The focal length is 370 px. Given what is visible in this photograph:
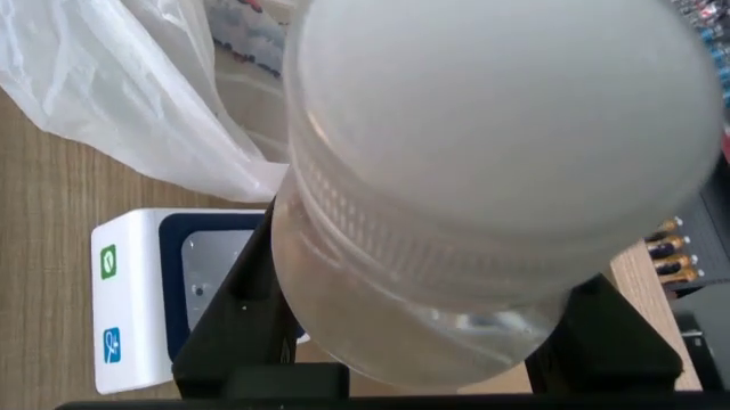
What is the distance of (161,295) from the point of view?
192mm

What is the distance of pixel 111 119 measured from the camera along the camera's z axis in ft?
0.695

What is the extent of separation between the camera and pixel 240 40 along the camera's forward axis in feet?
1.181

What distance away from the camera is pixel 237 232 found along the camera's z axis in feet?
0.774

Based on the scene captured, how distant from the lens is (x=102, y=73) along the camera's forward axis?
207 mm

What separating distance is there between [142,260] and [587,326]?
20.3 centimetres

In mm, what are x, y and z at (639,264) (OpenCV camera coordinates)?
(206, 47, 276)

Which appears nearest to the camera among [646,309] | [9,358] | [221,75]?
[9,358]

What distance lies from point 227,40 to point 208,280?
24.7cm

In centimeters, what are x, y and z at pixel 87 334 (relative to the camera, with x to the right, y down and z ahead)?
(-15.8, 7.5, 20.8)

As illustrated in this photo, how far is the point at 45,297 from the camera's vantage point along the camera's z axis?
0.656ft

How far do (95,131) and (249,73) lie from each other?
7.39 inches

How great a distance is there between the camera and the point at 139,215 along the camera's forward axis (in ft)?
0.658

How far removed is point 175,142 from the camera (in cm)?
22.9

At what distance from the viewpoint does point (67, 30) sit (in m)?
0.204

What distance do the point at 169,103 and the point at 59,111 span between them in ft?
0.182

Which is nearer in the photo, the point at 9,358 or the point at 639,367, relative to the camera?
the point at 639,367

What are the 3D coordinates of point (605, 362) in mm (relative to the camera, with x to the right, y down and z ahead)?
(43, 29, 66)

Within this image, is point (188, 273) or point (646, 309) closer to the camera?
point (188, 273)

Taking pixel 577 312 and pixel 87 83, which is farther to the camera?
pixel 87 83

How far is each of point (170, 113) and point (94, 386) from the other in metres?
0.161

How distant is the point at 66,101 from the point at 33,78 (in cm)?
2.4

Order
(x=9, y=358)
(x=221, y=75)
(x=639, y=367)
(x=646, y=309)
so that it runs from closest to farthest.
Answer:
(x=639, y=367) → (x=9, y=358) → (x=646, y=309) → (x=221, y=75)
